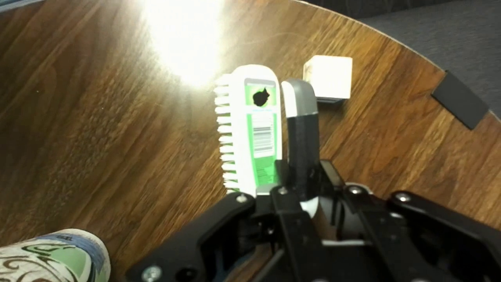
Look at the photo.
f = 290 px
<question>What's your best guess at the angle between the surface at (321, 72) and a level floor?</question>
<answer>6°</answer>
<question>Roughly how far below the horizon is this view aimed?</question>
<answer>85°</answer>
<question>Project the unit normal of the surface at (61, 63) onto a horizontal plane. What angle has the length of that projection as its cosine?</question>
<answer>90°</answer>
